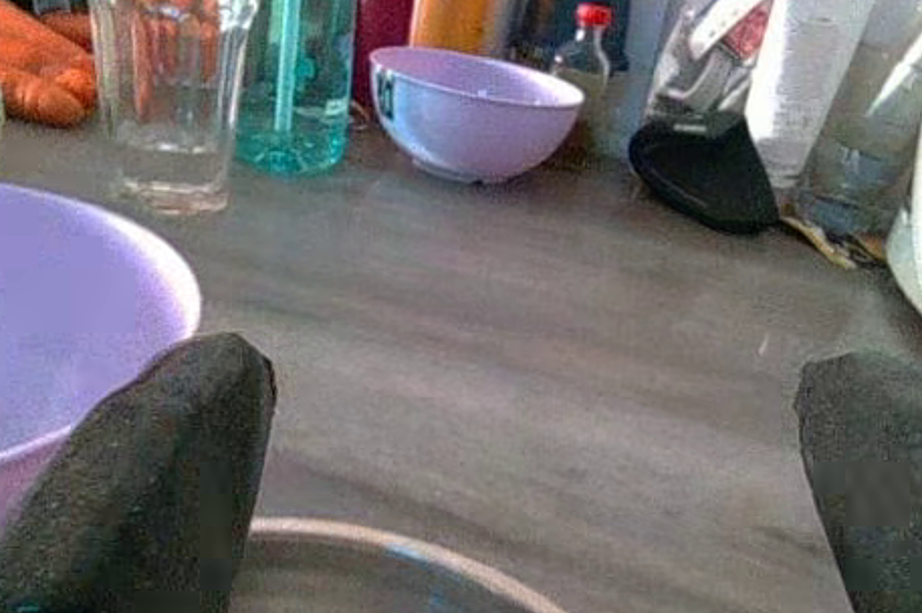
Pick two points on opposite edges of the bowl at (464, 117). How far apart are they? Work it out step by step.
Real size: about 12.1 cm
Edges: (374, 101), (565, 136)
Size in pixels = sqrt((565 - 374)^2 + (136 - 101)^2) = 194 px
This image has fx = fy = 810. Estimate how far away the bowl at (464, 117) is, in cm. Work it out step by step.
Distance from the camera = focal length * real size / size in pixels = 810 * 12.1 / 194 = 50.5 cm
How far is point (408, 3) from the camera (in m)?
0.60
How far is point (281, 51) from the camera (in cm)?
44.0
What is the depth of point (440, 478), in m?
0.26
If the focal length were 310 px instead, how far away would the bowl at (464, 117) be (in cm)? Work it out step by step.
Distance from the camera = focal length * real size / size in pixels = 310 * 12.1 / 194 = 19.3 cm
